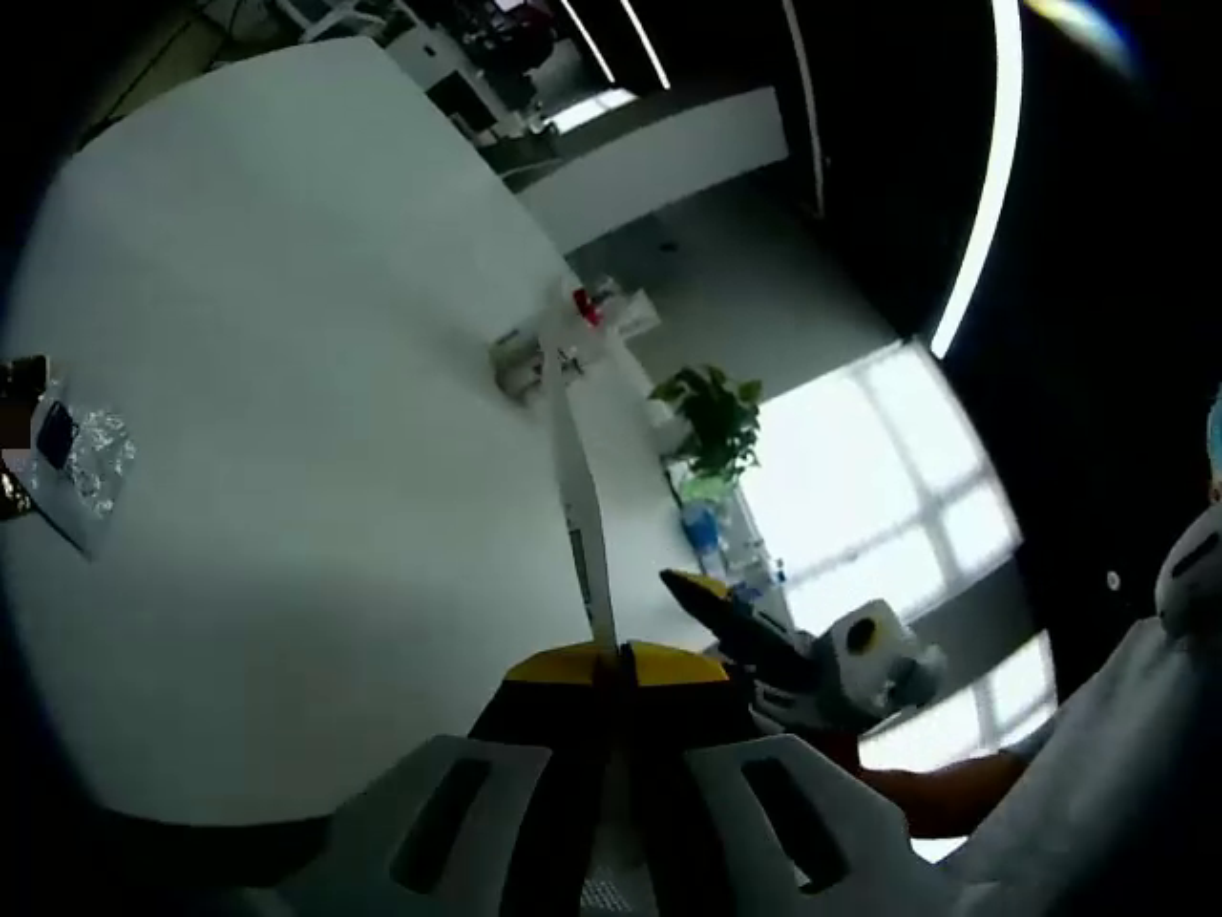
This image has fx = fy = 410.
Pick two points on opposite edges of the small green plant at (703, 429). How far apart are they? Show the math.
Actual size: about 36.9 cm
Opposite edges: (700, 477), (707, 368)
Size in pixels = sqrt((707 - 700)^2 + (477 - 368)^2) = 109 px
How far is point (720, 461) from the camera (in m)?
1.214
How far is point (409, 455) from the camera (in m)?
0.256
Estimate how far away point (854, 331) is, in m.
2.570
